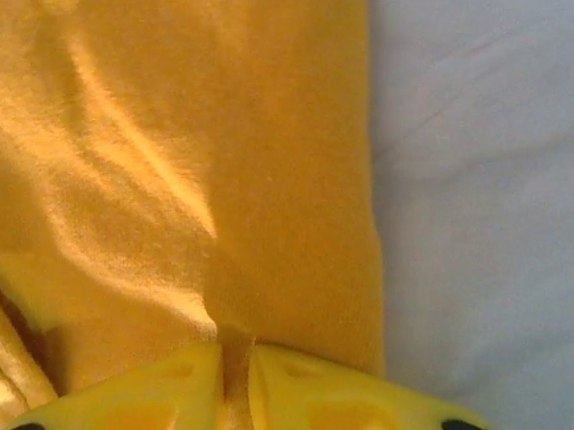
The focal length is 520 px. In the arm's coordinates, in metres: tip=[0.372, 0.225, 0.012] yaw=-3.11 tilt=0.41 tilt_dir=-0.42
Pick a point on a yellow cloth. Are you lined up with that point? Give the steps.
Yellow cloth: pixel (94, 78)
Spot straight below the gripper: (240, 368)
Error right in the picture ~ -0.023 m
Error up in the picture ~ 0.051 m
Picture right, in the arm's axes = (cos(yaw), sin(yaw)) = (cos(-3.11), sin(-3.11)) = (-1.000, -0.032)
Picture up, in the arm's axes = (-sin(yaw), cos(yaw)) = (0.032, -1.000)
Move = error right * picture right + error up * picture up = -0.023 * (-1.000, -0.032) + 0.051 * (0.032, -1.000) = (0.025, -0.050) m
Goal = tip + move = (0.372, 0.225) + (0.025, -0.050) = (0.397, 0.175) m
Length of the move = sqrt(0.025**2 + (-0.050)**2) = 0.056 m
Lined up (within 0.02 m)? 0.056 >= 0.02, so no
